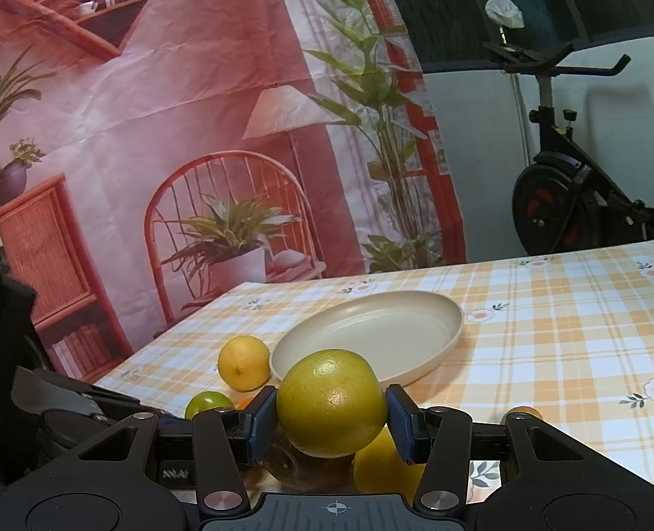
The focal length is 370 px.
Does the spot at pixel <294, 398> fall at a range of less than 30cm from the camera? (yes/no)
yes
So which is further, the spot at pixel <287, 485> or the spot at pixel <348, 444>?
the spot at pixel <287, 485>
How far away does the spot at pixel <595, 133> sit from the point where this was shot?
114.2cm
Is the spot at pixel <578, 318> more in the foreground than the spot at pixel <222, 66>? (yes/no)
yes
